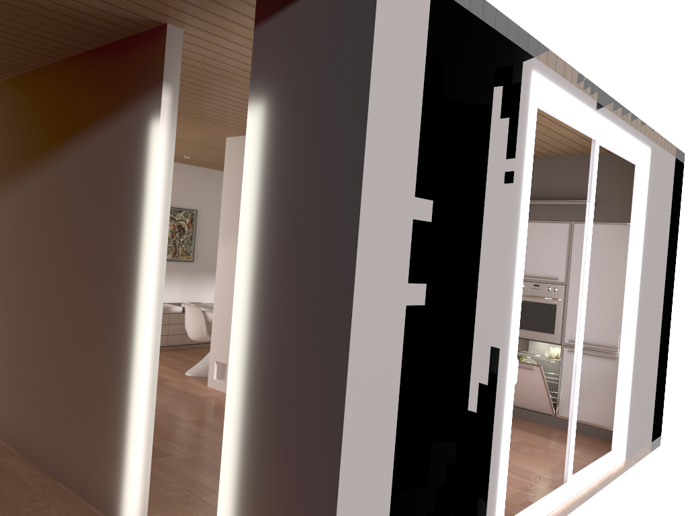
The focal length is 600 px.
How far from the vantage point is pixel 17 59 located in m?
4.04

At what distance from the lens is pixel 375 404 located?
7.73 ft

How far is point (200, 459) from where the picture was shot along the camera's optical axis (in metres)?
4.30

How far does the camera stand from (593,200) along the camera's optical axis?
4.13m

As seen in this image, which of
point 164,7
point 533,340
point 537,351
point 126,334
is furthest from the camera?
point 537,351

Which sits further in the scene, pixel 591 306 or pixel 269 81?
pixel 591 306

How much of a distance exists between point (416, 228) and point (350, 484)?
1.05 m

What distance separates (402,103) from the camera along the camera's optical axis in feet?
7.73

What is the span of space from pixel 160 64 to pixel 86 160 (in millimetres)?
902

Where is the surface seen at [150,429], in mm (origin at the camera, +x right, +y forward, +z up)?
(-1045, 3214, -926)

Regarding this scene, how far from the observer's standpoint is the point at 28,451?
405cm

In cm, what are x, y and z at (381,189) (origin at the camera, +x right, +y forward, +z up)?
(15, 229, 27)

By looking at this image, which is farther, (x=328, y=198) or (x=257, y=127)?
(x=257, y=127)

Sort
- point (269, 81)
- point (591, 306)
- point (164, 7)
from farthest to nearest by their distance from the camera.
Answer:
point (591, 306), point (164, 7), point (269, 81)

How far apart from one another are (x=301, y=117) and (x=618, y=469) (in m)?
4.15

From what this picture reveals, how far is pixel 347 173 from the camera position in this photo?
2256mm

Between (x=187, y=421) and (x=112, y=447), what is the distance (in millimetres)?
1887

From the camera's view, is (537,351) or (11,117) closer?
(11,117)

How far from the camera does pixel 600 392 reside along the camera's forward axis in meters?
5.64

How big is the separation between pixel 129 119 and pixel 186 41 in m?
0.56

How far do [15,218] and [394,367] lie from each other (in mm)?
3334

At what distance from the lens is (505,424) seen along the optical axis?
324 cm

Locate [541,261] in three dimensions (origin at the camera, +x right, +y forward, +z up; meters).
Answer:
(2.01, 6.08, -0.03)
